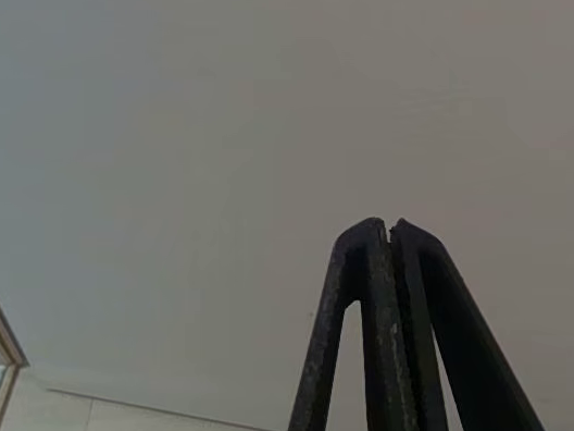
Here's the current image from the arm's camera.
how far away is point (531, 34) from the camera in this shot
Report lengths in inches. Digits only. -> 21.2
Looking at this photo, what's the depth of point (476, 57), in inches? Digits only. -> 22.1
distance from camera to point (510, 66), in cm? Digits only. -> 55.7
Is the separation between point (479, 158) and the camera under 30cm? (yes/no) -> No
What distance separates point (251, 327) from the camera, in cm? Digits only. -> 82.9
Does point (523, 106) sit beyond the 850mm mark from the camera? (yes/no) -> No
